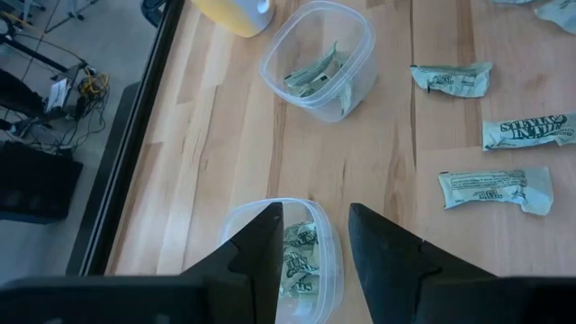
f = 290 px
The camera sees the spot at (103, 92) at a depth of 2.60 metres.
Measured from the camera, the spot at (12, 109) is 2.61 metres away.
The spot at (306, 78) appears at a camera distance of 0.26 metres.
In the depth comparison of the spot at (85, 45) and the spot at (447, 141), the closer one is the spot at (447, 141).
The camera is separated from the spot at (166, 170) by 0.36 metres.
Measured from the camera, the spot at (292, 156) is 0.27 metres away.
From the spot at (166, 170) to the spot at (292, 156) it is 0.18 metres.
